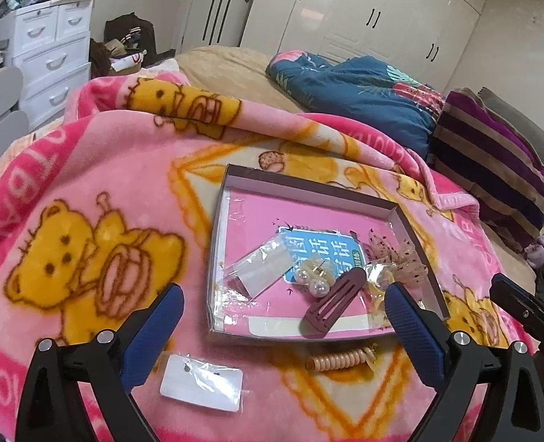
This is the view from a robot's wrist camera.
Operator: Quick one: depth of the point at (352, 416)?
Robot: 17.7 centimetres.
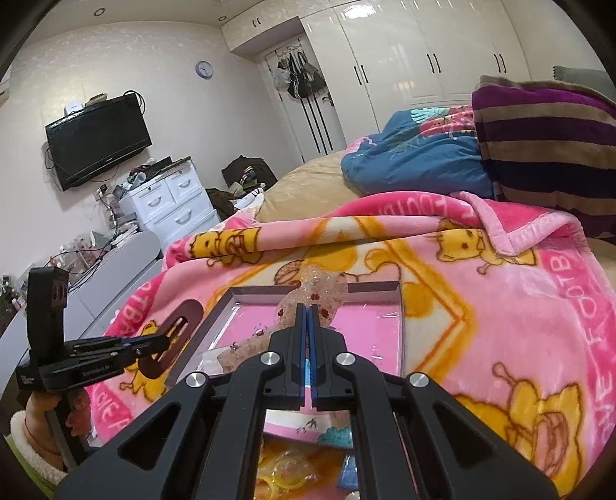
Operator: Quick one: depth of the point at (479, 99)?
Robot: 31.0 centimetres.
